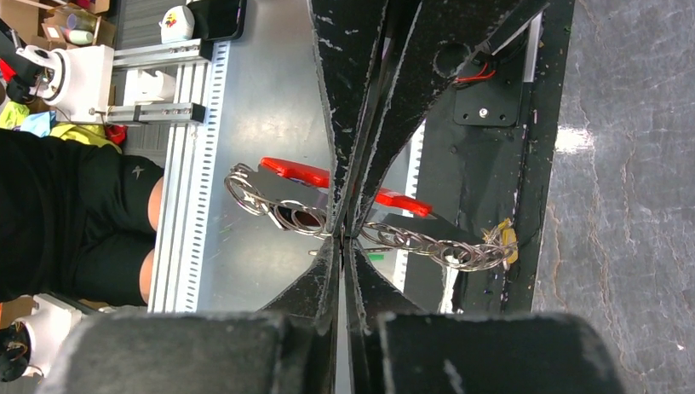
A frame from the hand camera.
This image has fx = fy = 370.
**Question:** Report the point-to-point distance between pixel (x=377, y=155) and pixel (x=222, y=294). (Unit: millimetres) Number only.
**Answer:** 553

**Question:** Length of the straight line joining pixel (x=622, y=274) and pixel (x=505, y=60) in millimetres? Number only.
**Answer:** 250

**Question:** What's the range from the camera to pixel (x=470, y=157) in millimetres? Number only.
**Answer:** 427

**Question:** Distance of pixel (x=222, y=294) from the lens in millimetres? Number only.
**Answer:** 591

